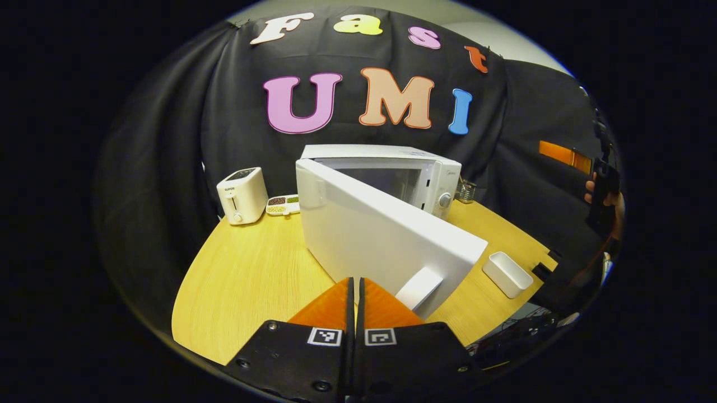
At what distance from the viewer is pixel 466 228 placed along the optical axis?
53.0 centimetres

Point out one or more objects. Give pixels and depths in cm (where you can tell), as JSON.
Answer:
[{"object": "small divided dish", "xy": [283, 204], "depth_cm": 61.5}, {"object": "white microwave", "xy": [391, 164], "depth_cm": 38.1}, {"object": "white toaster", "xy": [242, 194], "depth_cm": 45.1}, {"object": "glass jar", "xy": [464, 190]}, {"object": "handle", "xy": [419, 287], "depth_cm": 11.9}, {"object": "small white tray", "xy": [507, 274]}]

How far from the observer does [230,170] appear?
2.029 feet

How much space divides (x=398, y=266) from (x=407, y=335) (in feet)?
0.313

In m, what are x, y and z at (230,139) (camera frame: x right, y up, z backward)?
(-0.528, 0.314, -0.554)

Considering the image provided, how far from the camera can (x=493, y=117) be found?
0.684 metres

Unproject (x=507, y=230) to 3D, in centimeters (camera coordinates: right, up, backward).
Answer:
(57.4, -10.9, -50.5)

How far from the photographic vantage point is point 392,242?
0.154m

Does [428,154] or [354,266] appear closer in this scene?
[354,266]

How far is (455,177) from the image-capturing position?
1.375 ft

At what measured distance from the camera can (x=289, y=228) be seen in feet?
1.637

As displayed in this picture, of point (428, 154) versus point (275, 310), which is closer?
point (275, 310)

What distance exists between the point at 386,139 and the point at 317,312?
2.448 feet

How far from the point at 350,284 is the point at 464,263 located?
87 millimetres

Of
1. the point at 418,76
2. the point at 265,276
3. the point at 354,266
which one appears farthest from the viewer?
the point at 418,76

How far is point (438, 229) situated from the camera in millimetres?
126

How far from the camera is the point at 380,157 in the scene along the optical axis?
366mm

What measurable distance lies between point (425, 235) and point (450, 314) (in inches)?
10.19
